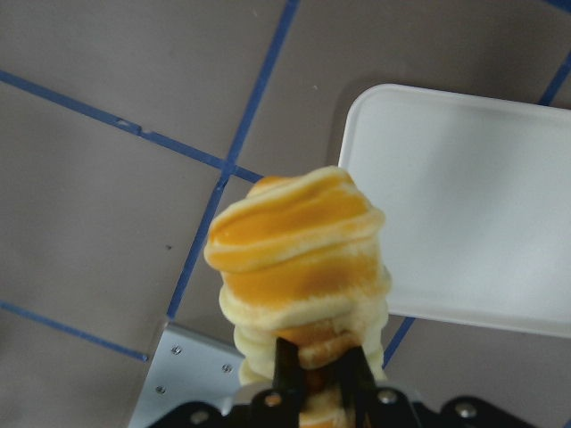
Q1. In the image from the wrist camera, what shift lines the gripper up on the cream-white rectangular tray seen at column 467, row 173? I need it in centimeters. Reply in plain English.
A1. Pointing the fingers straight at the cream-white rectangular tray seen at column 467, row 173 calls for a shift of 15.3 centimeters right and 7.0 centimeters up.

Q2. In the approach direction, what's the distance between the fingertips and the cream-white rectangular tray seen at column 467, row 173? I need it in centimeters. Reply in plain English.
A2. The fingertips would draw level with the cream-white rectangular tray seen at column 467, row 173 after a forward move of 23.1 centimeters.

